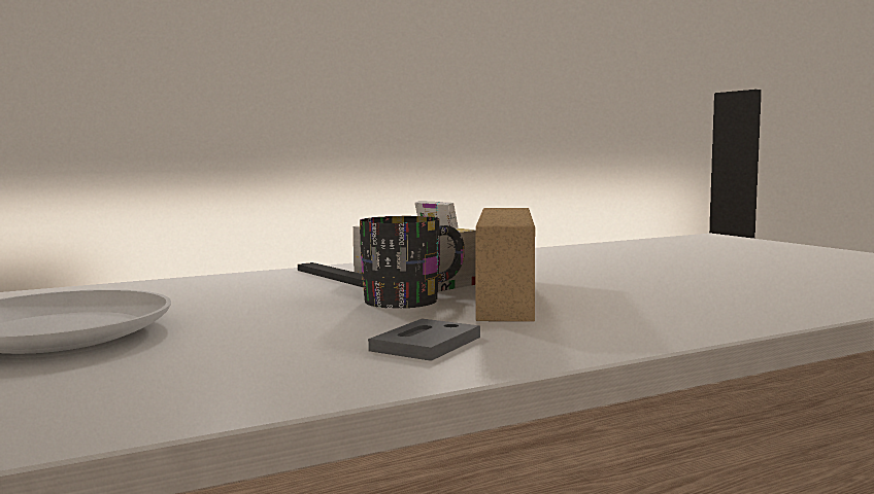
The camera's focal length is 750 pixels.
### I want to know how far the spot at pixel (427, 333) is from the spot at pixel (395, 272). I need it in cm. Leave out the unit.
14.1

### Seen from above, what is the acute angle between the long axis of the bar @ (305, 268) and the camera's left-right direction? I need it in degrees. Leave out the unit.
52

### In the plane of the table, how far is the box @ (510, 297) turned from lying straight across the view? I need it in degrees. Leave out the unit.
85

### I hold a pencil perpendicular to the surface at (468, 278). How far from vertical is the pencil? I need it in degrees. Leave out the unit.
90

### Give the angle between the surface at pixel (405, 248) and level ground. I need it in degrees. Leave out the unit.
89

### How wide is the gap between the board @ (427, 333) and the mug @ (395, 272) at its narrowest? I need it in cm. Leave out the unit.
8.6

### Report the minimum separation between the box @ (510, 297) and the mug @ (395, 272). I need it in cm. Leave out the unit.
1.7

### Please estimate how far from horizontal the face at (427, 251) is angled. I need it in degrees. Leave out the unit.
89

